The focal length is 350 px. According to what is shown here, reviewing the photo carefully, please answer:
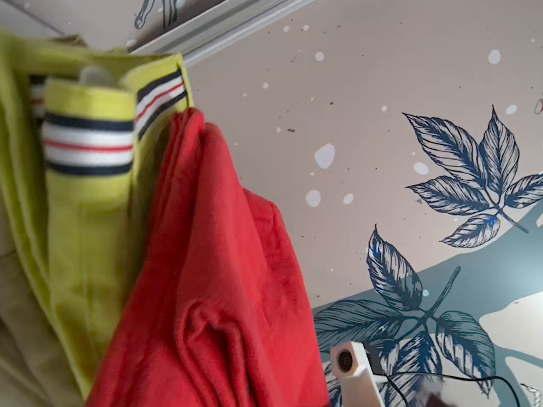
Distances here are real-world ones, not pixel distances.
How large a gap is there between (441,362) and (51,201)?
1.846ft

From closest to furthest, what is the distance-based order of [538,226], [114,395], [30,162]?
1. [114,395]
2. [30,162]
3. [538,226]

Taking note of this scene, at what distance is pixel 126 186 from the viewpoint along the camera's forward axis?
0.134 meters

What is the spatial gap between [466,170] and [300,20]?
0.308 m

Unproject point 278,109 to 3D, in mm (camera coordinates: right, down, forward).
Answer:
(9, -132, 533)

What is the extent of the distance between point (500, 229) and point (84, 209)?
538mm

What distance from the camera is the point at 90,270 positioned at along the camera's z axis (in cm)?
13.0

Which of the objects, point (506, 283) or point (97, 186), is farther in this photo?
point (506, 283)

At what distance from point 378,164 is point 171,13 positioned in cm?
36.9

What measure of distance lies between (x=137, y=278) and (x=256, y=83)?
0.443 metres

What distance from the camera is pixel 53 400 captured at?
0.520 feet

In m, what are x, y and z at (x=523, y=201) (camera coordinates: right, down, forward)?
(0.342, -0.001, 0.491)

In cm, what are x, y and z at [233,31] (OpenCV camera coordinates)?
(-5.7, -23.7, 52.7)

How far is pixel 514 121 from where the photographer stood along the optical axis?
1.600 ft

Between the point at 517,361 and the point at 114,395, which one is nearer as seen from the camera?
the point at 114,395

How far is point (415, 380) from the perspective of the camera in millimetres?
525

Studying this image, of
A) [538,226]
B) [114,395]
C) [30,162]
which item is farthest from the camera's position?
[538,226]

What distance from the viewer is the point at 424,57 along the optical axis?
0.500 m

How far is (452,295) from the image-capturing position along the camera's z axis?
51.1 cm

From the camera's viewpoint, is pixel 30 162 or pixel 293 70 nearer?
pixel 30 162

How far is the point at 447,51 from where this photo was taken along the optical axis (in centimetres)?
49.6

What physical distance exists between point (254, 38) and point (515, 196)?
424mm

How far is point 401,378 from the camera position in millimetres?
528
